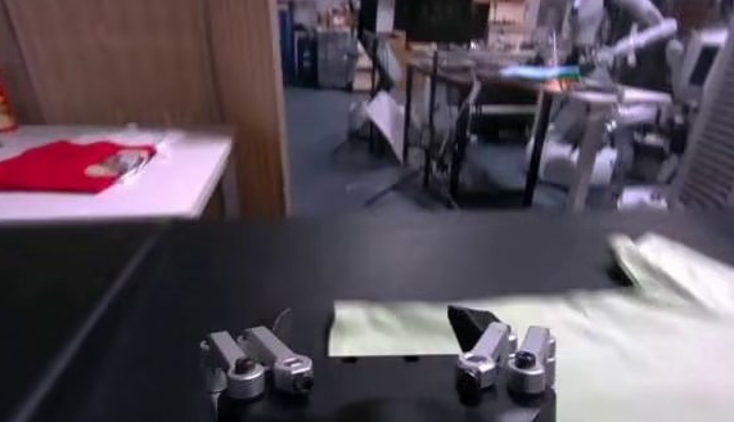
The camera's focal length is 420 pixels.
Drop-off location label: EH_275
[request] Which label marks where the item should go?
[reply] The item should go to the location labelled EH_275.
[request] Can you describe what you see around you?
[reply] A dark surface is in front of you, with a pale, creased cloth on its right side and silver and black gripper parts at the bottom of the view. To the left is a white table with a red item on it, next to a brown wooden panel. Behind that is a cluttered room with a dark floor, tables and white equipment.
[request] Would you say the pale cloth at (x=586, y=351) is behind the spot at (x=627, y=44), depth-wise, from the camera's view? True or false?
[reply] false
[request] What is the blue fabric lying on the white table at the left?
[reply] The fabric on the white table at the left is red, not blue, and it looks like a cloth or a bag.
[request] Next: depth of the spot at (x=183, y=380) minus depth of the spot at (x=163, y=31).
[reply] -2.8 feet
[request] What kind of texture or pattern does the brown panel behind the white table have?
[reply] The brown panel has a wood-grain look.
